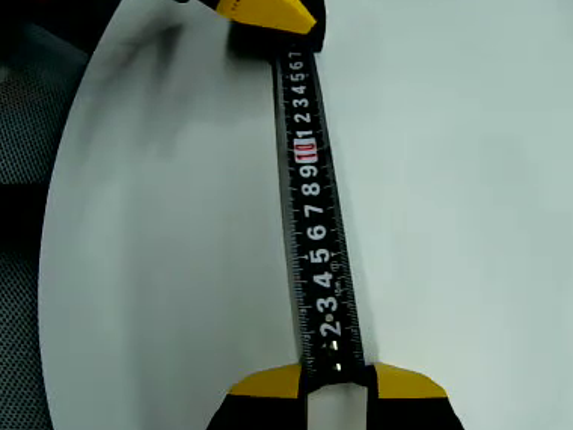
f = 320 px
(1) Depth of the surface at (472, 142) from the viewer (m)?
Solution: 0.14 metres
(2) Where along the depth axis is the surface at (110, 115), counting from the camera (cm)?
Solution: 20 centimetres
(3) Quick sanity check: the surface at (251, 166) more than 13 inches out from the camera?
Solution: No
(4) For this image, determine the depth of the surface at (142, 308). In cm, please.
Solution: 15 centimetres
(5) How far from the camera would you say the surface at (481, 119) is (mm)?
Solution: 147 millimetres
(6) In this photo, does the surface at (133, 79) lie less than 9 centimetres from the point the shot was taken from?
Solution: No
